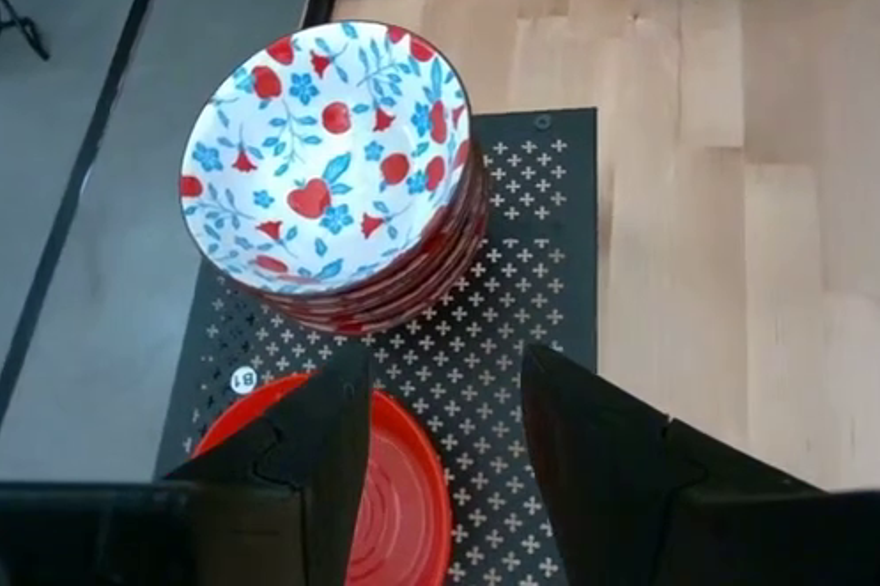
Q: in the gripper frame, how should the end effector translate to align with the red bowl at (402,494), in cm?
0.9 to the left, 11.9 down
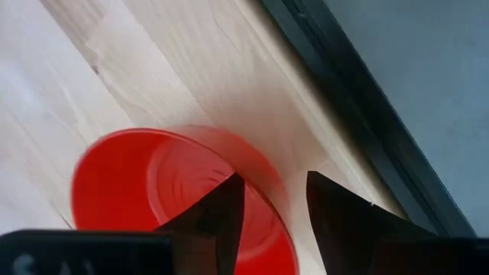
Q: in the gripper frame, how should the end effector translate to align with the black frame rail at (359,123), in cm?
4.3 to the right, 2.3 up
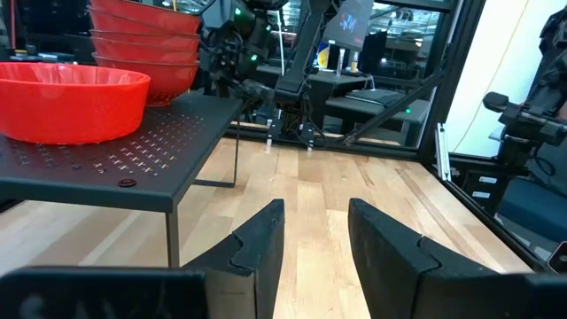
Q: in the gripper frame, how should the end effector translate to align with the single red bowl at (66,97), in cm?
15.6 to the left, 3.2 up
